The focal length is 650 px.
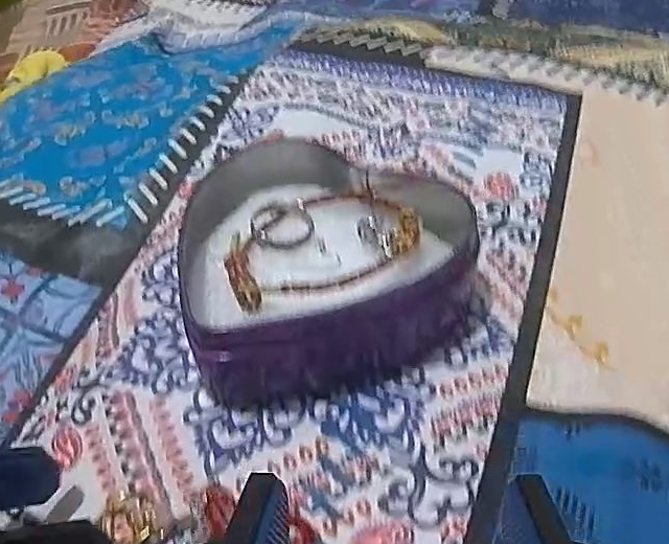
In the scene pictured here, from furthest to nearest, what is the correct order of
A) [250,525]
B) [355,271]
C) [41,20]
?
[41,20] > [355,271] > [250,525]

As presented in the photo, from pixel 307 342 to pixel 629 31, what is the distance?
1.536 feet

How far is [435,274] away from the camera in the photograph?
18.6 cm

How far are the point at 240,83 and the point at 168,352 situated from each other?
0.576 feet

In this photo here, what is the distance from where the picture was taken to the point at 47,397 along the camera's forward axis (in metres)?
0.221

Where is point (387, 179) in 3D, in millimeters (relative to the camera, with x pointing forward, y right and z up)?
(227, 18, 33)

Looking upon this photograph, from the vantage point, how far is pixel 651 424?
175mm

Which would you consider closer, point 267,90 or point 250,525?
point 250,525

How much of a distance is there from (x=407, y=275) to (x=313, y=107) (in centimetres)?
14.7

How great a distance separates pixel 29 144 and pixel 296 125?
0.158 meters

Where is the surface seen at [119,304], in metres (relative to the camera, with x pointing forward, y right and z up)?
(0.243, -0.084, -0.012)

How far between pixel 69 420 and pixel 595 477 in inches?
6.58

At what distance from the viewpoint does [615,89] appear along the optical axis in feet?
1.023

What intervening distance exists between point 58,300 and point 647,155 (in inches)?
10.63

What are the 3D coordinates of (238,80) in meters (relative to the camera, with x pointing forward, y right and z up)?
(0.336, -0.052, 0.104)

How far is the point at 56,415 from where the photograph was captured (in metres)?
0.206

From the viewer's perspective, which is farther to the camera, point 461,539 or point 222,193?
point 222,193

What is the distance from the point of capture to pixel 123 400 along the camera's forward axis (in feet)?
0.660

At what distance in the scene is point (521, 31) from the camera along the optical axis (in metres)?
0.370

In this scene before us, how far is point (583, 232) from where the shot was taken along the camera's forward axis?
242 mm

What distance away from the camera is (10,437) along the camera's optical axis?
21.4 cm

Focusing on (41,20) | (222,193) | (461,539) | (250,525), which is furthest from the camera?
(41,20)

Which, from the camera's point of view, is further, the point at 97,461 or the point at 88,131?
the point at 88,131
